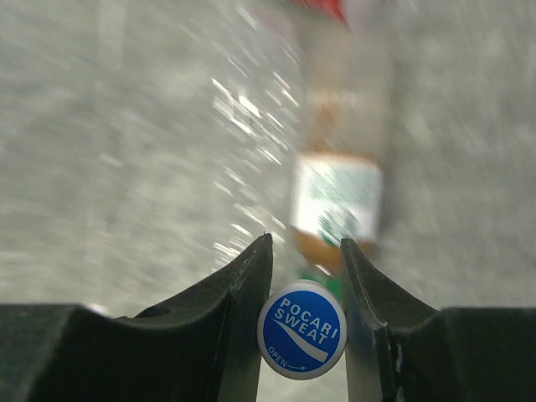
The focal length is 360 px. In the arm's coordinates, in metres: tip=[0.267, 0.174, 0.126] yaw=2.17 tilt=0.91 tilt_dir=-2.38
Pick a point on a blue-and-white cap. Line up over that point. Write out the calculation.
Blue-and-white cap: at (301, 318)
Where the gripper would land: (334, 233)
Offset right in the picture ≈ 0.008 m (measured parallel to the ground, though from here the point appears left of the landing spot)
Offset up in the picture ≈ -0.018 m
Picture right, in the arm's axes = (cos(yaw), sin(yaw)) = (cos(2.17), sin(2.17)) = (-0.564, 0.826)
Picture up, in the arm's axes = (-sin(yaw), cos(yaw)) = (-0.826, -0.564)
Move = offset right * picture right + offset up * picture up = 0.008 * (-0.564, 0.826) + (-0.018) * (-0.826, -0.564) = (0.010, 0.017) m
Target = tip + move = (0.267, 0.174) + (0.010, 0.017) = (0.277, 0.191) m
Distance to move = sqrt(0.010^2 + 0.017^2) = 0.01972 m
Lined up before the move (within 0.02 m)? 0.01972 < 0.02, so yes
